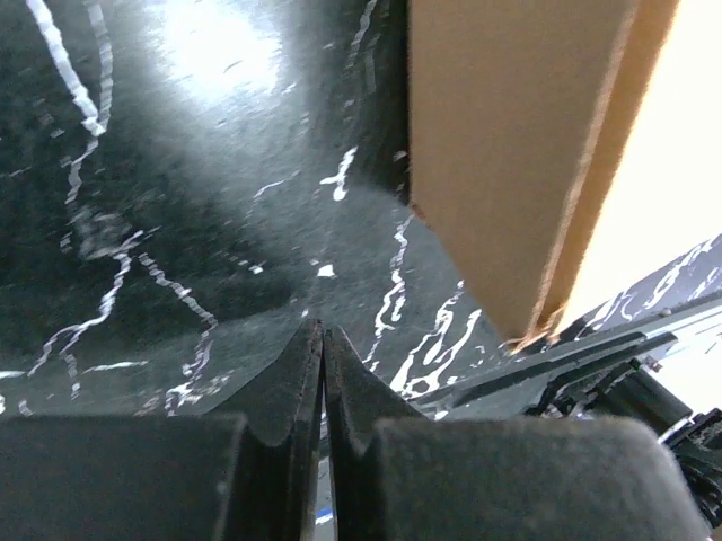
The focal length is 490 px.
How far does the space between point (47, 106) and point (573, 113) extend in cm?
9.2

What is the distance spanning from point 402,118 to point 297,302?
6.6 cm

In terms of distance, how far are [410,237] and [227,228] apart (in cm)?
6.9

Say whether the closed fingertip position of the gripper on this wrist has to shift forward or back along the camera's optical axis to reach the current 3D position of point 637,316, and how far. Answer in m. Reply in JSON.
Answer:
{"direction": "forward", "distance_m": 0.243}

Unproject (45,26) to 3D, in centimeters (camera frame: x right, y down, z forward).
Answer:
(-5.4, -4.2, 7.9)

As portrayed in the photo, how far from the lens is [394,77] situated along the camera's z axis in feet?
0.413

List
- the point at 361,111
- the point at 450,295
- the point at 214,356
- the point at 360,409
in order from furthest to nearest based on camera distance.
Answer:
the point at 450,295 > the point at 214,356 > the point at 361,111 > the point at 360,409

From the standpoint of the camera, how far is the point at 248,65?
0.103 metres

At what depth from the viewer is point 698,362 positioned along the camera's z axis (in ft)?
2.160

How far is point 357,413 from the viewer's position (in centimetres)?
7.9

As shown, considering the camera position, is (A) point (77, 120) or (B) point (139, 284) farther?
(B) point (139, 284)

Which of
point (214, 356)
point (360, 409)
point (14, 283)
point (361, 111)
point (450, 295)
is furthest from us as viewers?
point (450, 295)

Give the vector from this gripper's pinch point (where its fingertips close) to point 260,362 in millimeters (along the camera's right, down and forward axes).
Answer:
(-23, 13, 20)

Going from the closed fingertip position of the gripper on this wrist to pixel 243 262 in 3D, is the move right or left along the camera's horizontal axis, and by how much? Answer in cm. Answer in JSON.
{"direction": "left", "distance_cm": 2.1}

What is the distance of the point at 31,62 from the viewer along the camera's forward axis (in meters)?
0.081

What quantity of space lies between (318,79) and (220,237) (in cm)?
4.7

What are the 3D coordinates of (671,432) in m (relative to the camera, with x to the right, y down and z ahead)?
(0.243, 0.127, 0.394)

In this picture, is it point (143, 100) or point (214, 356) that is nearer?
point (143, 100)

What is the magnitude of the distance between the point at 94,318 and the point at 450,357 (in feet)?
0.580

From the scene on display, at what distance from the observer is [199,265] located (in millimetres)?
128

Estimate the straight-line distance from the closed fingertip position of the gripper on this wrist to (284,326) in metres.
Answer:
0.020

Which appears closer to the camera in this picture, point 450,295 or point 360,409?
point 360,409

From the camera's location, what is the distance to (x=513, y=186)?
0.330ft

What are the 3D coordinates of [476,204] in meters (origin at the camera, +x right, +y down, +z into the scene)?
(0.027, -0.016, 0.117)

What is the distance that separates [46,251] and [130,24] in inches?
2.05

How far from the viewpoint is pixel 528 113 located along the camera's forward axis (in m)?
0.089

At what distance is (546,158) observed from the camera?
0.088 m
